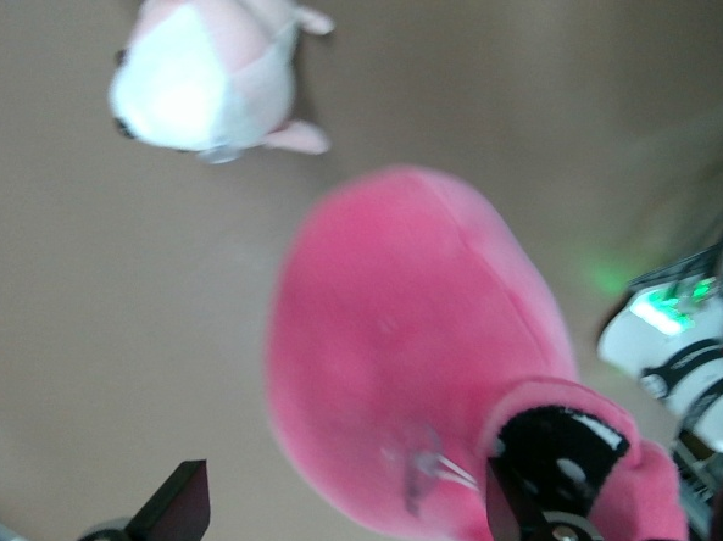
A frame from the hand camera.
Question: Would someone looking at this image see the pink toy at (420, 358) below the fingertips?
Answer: no

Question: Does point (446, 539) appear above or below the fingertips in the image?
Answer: below

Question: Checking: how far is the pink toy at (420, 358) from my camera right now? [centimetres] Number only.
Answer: 17.2

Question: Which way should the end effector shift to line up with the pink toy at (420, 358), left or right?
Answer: right

